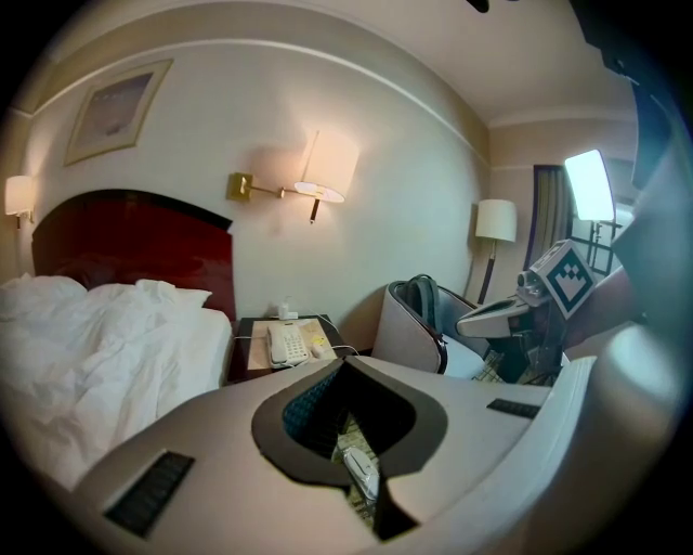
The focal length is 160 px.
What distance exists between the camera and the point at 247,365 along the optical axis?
0.522m

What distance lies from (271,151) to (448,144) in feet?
4.898

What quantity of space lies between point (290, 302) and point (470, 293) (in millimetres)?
2098

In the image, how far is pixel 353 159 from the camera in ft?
2.174

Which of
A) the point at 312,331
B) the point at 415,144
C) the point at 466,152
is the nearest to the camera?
the point at 312,331

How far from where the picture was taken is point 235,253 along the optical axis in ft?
2.424

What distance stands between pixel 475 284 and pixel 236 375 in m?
2.381

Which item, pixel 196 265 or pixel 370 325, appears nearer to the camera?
pixel 196 265

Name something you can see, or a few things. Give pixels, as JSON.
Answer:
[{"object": "white slipper", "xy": [361, 473]}]

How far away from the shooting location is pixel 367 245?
1035 millimetres

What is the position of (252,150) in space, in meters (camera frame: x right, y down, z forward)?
(-0.442, -0.606, 0.631)

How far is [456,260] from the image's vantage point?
1.519 metres

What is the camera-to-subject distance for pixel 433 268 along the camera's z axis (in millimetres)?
1379

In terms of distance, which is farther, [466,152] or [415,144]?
[466,152]

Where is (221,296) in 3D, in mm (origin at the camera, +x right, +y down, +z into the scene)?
(-637, 120, 741)

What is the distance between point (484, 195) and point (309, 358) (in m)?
2.436

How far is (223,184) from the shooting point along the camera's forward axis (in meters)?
0.626

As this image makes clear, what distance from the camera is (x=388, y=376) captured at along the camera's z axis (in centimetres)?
7.5
